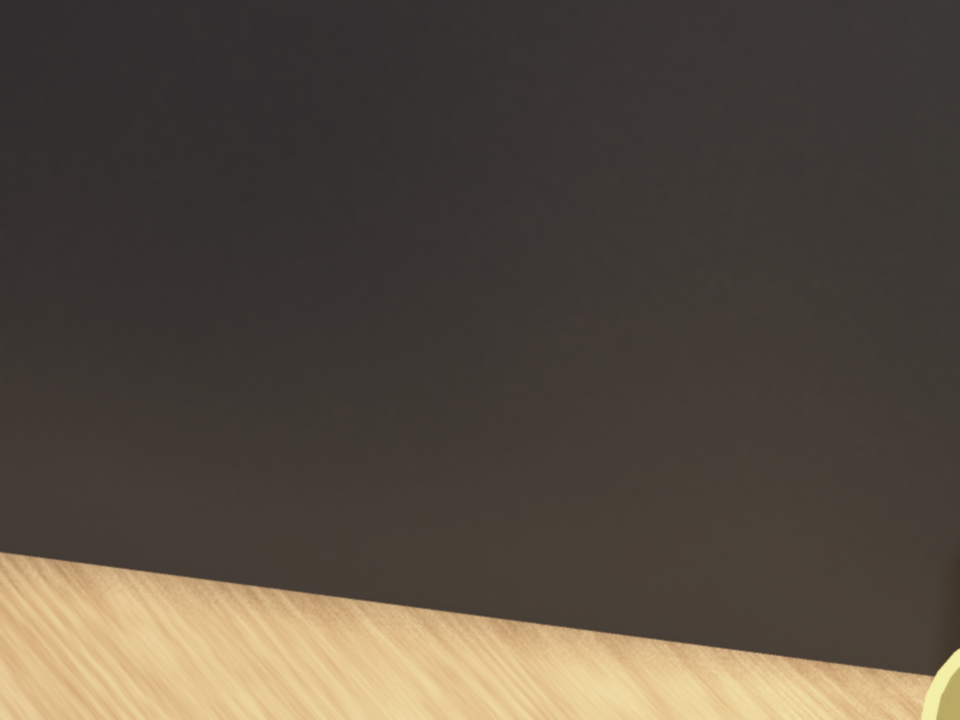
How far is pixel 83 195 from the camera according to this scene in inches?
38.03

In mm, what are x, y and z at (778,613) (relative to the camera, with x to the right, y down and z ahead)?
(76, 64, 999)

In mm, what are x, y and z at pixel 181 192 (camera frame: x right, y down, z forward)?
(-73, -41, 959)

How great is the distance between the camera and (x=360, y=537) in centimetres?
101.2

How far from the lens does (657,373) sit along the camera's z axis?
96.2 centimetres

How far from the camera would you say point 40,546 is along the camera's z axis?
40.82 inches

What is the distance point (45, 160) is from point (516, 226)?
11.7 cm

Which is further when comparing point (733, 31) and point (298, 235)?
point (298, 235)

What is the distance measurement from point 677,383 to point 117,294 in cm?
14.2

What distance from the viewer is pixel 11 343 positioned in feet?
3.275

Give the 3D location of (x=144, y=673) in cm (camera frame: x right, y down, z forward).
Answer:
(-8.5, 8.0, 100.2)

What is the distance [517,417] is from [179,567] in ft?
0.360

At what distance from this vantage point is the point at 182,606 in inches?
40.27

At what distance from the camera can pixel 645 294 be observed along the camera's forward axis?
94.9 cm

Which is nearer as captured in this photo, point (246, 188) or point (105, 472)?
point (246, 188)

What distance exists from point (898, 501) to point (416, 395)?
0.122m

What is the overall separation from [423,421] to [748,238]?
10.4 cm

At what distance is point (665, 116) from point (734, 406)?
0.275 feet

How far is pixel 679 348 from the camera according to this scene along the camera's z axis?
956mm

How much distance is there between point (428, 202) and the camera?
94.6cm
